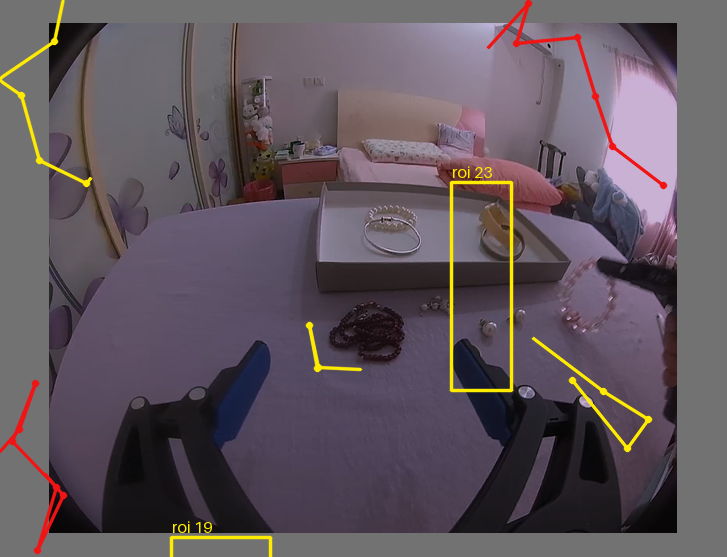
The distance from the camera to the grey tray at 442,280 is 22.3 cm.
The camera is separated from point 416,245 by 28.7 cm.
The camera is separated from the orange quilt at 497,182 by 103.6 cm.
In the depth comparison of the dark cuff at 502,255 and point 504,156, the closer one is the dark cuff at 502,255.
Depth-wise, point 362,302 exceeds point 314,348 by 3.7 cm.
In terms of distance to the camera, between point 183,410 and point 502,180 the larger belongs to point 502,180.
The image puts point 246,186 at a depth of 163.4 cm.
